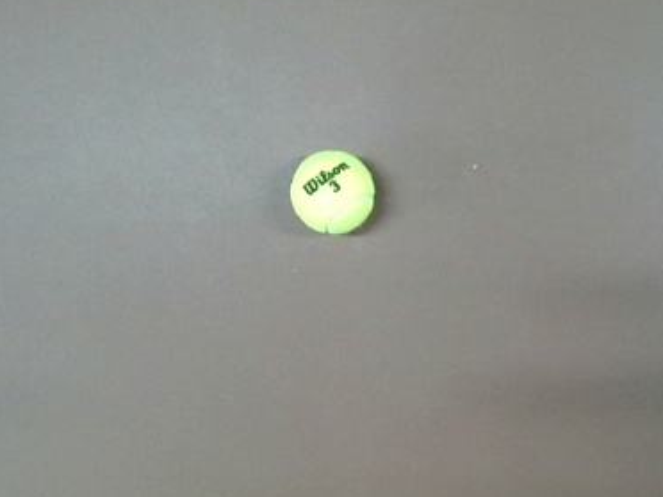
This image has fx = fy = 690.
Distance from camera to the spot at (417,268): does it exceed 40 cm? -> Yes.
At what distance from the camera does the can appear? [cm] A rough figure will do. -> I don't see any can in this image.
